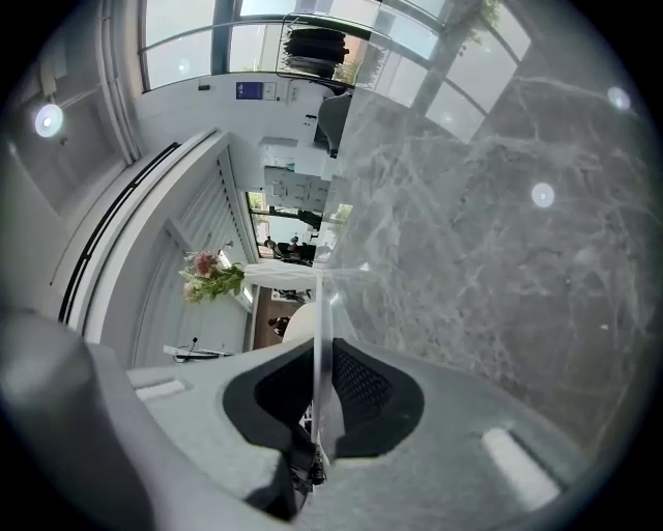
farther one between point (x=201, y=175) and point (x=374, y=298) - Point (x=201, y=175).
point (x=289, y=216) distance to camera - 4.48 metres.
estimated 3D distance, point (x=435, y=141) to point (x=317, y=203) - 3.36 metres.
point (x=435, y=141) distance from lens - 0.08 metres.
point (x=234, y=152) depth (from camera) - 2.46 metres.
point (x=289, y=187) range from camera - 2.84 metres.
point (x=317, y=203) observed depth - 3.21 metres.
